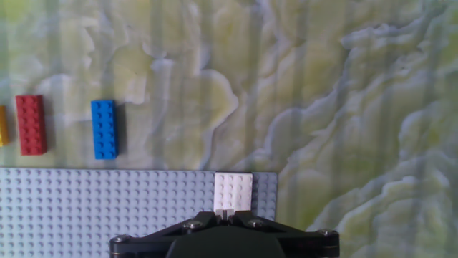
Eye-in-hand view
> If this image loads line by line from the top down, which of the blue brick seen at (104,129) or the white brick seen at (233,191) appears on screen first?
the blue brick
> The blue brick seen at (104,129) would vanish from the frame earliest under a pan in which direction, right or left?
right
> Working up from the photo's lower edge, would the blue brick seen at (104,129) be met sooner than the white brick seen at (233,191)?
no
> Suppose someone at the camera is told the blue brick seen at (104,129) is leftward of the white brick seen at (233,191). Were they told the truth?
yes
